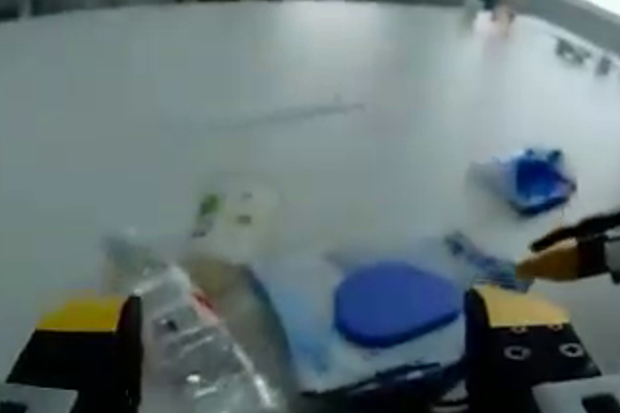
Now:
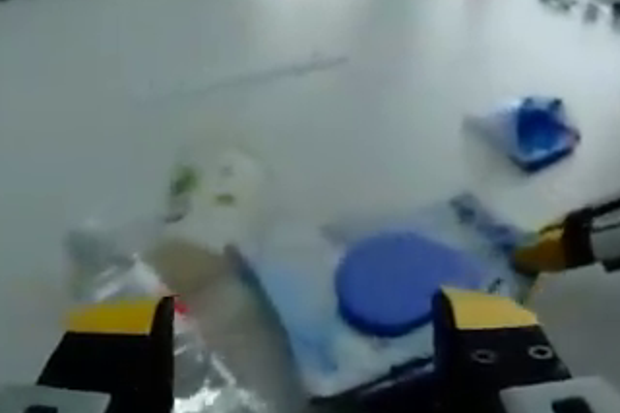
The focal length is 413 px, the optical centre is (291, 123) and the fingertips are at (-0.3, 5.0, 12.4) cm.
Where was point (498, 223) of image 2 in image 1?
[488, 255]
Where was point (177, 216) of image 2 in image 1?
[202, 232]
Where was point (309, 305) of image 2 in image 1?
[308, 317]
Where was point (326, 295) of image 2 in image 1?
[325, 310]
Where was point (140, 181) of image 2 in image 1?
[165, 201]
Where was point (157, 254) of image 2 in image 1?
[187, 261]
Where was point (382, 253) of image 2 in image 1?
[378, 278]
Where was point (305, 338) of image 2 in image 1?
[303, 344]
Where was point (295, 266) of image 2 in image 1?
[299, 284]
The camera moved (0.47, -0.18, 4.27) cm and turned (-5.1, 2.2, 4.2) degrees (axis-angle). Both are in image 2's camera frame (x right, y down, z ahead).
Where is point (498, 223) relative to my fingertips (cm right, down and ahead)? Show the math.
Match in image 1: (488, 255)
Lens distortion: too large to triangulate
Estimated depth ≈ 29.0 cm
Right of the camera ≈ 16.4 cm
Down from the camera ≈ 7.9 cm
From the fingertips = (right, down, depth) − fingertips = (16.4, 7.9, 29.0) − (-0.3, 5.0, 12.4) = (16.7, 2.9, 16.6) cm
Between the fingers? no
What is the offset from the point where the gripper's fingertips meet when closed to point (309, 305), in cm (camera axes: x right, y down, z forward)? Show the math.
Match in image 1: (308, 317)
Lens distortion: too large to triangulate
Estimated depth ≈ 21.4 cm
Right of the camera ≈ 1.0 cm
Down from the camera ≈ 10.1 cm
From the fingertips = (right, down, depth) − fingertips = (1.0, 10.1, 21.4) − (-0.3, 5.0, 12.4) = (1.3, 5.1, 9.0) cm
Between the fingers? no
